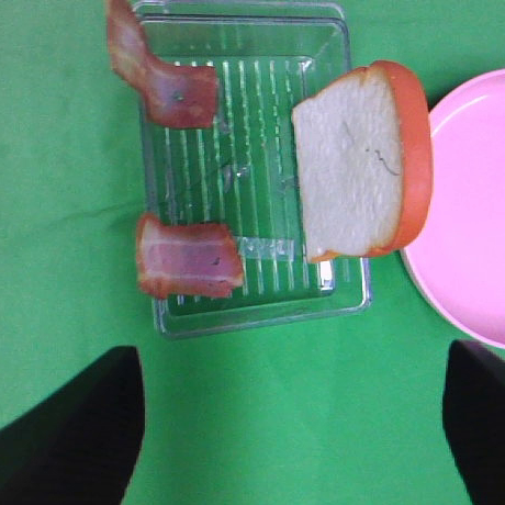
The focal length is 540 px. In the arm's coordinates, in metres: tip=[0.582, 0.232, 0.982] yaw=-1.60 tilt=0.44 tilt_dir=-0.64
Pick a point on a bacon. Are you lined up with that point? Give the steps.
Bacon: pixel (180, 258)
Where the gripper would land: (187, 284)
Offset right in the image ≈ -0.005 m
Offset up in the image ≈ 0.017 m
Image right, in the arm's axes = (cos(yaw), sin(yaw)) = (cos(-1.60), sin(-1.60)) = (-0.029, -1.000)
Image up, in the arm's axes = (-sin(yaw), cos(yaw)) = (1.000, -0.029)
Move = offset right · image right + offset up · image up = -0.005 · (-0.029, -1.000) + 0.017 · (1.000, -0.029) = (0.017, 0.005) m
New position = tip + move = (0.582, 0.232) + (0.017, 0.005) = (0.599, 0.237) m
Distance to move = √(0.017² + 0.005²) = 0.018 m
Lined up (within 0.02 m)? 0.018 < 0.02, so yes
